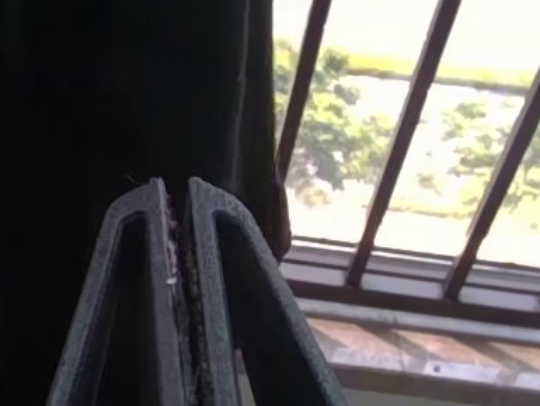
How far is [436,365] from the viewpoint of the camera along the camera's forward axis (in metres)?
1.259

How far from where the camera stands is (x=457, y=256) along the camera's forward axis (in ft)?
4.105

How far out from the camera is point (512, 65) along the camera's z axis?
111.4 cm

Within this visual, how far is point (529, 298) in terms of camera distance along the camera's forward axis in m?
1.294

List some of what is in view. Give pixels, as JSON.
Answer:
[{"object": "black T-shirt", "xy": [37, 13]}]

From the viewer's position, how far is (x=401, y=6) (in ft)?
3.488

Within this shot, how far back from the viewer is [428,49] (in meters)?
1.064

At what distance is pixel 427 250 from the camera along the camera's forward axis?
4.286 feet

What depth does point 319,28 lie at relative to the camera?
1.049 meters
